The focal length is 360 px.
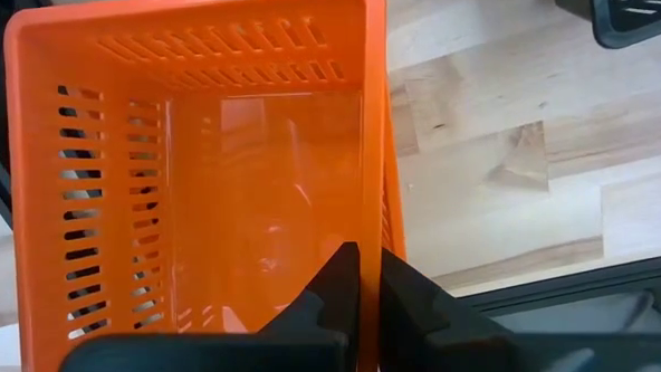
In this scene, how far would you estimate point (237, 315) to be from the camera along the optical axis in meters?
0.170

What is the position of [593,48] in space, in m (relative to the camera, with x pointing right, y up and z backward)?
(0.114, 0.059, -0.156)

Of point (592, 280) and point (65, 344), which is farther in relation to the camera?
point (592, 280)

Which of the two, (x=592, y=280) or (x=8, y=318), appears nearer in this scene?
(x=592, y=280)

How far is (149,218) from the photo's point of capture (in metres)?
0.162

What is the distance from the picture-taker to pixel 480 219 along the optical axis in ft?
0.609

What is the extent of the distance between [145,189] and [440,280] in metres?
0.158

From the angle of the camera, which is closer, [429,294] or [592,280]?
[429,294]

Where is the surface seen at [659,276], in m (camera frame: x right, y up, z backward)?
(0.170, -0.047, -0.185)

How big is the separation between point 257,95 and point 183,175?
0.171ft

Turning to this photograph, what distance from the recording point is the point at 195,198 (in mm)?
171

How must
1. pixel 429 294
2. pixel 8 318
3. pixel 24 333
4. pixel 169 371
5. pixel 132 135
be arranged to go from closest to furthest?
pixel 169 371
pixel 429 294
pixel 24 333
pixel 132 135
pixel 8 318

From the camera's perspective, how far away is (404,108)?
0.556 ft

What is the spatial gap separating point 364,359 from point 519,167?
0.136 meters

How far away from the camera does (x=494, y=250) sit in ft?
0.627

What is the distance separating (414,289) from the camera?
0.238 ft

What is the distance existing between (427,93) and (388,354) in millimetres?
123

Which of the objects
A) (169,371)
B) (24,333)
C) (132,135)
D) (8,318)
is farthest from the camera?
(8,318)

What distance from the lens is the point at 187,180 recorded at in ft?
0.561

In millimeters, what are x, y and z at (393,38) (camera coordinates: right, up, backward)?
(28, 65, -160)

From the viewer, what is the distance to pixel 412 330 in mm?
62

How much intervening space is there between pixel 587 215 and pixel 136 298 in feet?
0.718
